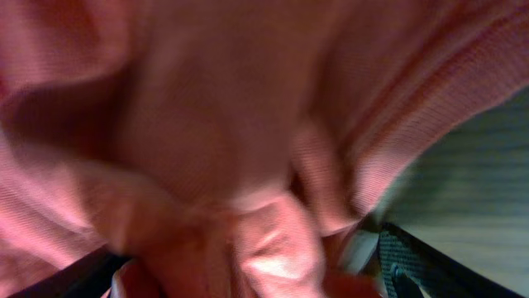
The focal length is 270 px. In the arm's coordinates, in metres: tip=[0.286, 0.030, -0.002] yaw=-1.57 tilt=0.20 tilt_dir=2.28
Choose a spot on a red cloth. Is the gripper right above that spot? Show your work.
Red cloth: at (178, 99)
Spot straight below the gripper: (261, 246)
Offset right in the picture ~ -0.022 m
Offset up in the picture ~ 0.053 m
Picture right, in the arm's axes = (cos(yaw), sin(yaw)) = (cos(-1.57), sin(-1.57)) = (0.001, -1.000)
Picture up, in the arm's axes = (-sin(yaw), cos(yaw)) = (1.000, 0.001)
Move = offset right * picture right + offset up * picture up = -0.022 * (0.001, -1.000) + 0.053 * (1.000, 0.001) = (0.053, 0.022) m
Target = tip + move = (0.286, 0.030) + (0.053, 0.022) = (0.339, 0.052) m
Length of the move = sqrt(0.053**2 + 0.022**2) = 0.057 m
Lined up (within 0.02 m)? 0.057 >= 0.02, so no
